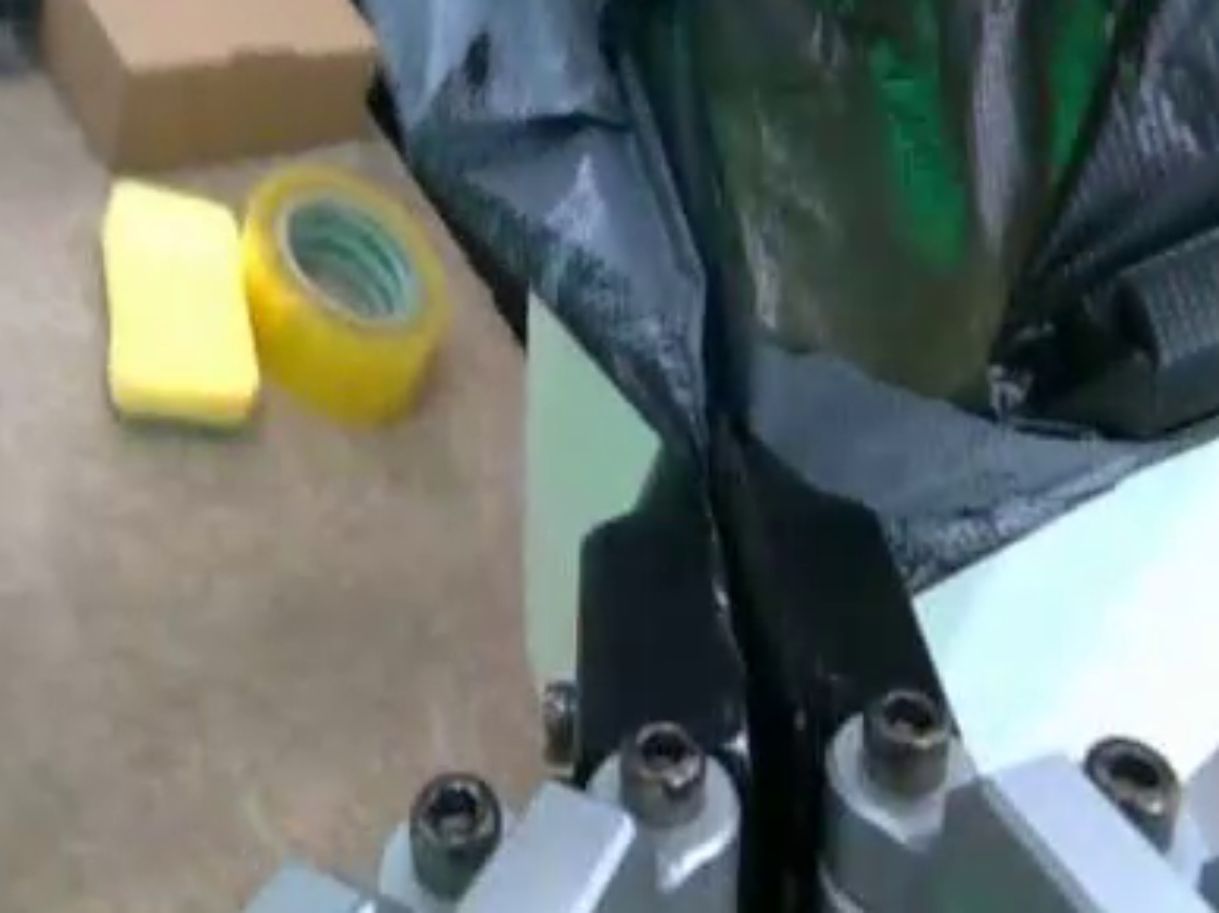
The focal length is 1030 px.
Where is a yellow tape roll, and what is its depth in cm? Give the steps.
Position in the image: (382, 275)
Opposite edges: (247, 294), (445, 294)
Apparent size = 445 - 247 = 198 px
True size ~ 12.1 cm
Distance from the camera = focal length * true size / apparent size = 1030 * 12.1 / 198 = 62.9 cm
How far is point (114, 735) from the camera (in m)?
0.416
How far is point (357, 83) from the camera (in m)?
0.698
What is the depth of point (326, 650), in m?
0.494
